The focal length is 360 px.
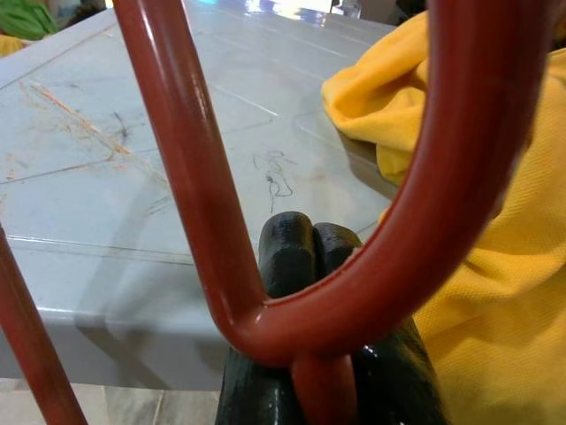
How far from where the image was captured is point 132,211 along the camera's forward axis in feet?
0.53

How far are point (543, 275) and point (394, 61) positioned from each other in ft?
0.52

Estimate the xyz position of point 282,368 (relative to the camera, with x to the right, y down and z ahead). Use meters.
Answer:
(-0.001, 0.026, 0.060)

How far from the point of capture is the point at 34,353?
0.10m

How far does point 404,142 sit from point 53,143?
190mm

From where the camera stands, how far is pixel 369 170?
22.5cm

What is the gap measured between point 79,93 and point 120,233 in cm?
15.6

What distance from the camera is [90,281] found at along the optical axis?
0.422 ft

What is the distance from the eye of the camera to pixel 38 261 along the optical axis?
132 mm

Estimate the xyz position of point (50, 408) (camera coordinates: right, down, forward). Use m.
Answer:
(-0.069, 0.057, 0.104)

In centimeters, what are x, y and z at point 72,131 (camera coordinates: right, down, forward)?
(-12.5, -4.8, 20.8)

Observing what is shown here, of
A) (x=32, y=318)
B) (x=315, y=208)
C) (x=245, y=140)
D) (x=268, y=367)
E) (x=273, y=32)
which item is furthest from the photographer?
(x=273, y=32)

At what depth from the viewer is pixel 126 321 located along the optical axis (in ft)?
0.39

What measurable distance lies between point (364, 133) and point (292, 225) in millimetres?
138

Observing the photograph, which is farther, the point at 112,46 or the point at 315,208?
the point at 112,46

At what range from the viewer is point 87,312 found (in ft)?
0.39

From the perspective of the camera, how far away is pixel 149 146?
20.8 cm

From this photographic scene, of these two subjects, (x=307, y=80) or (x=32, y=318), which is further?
(x=307, y=80)

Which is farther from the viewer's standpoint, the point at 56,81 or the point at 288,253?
the point at 56,81

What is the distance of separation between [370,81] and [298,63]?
186 millimetres

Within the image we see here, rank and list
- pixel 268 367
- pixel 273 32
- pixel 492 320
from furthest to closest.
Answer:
pixel 273 32 → pixel 492 320 → pixel 268 367

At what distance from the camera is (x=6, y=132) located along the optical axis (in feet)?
0.65

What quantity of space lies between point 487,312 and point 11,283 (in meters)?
0.15
